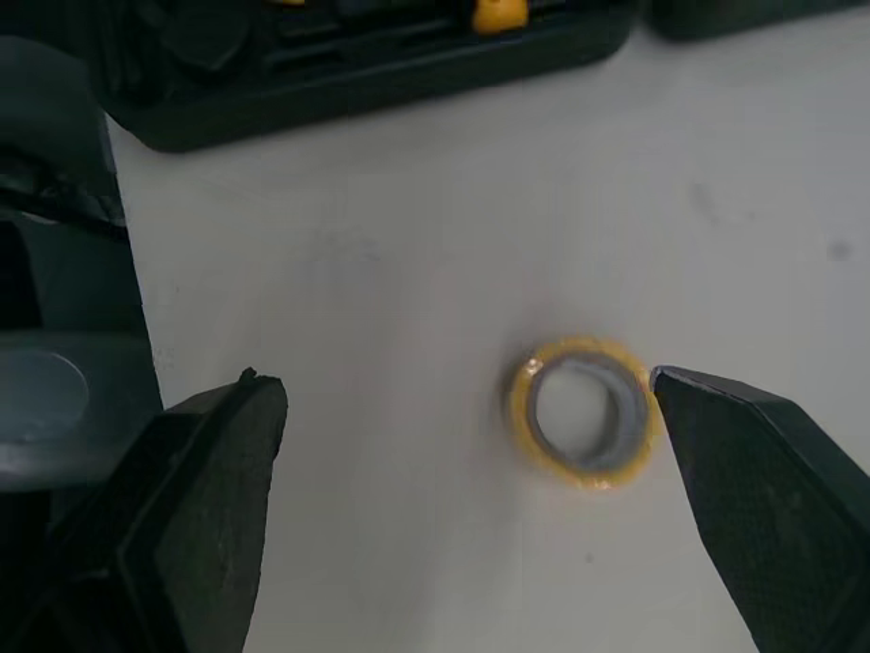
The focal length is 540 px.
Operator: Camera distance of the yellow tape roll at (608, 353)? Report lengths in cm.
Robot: Around 16.7 centimeters
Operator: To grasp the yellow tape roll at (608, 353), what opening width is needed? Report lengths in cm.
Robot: Around 4.7 centimeters
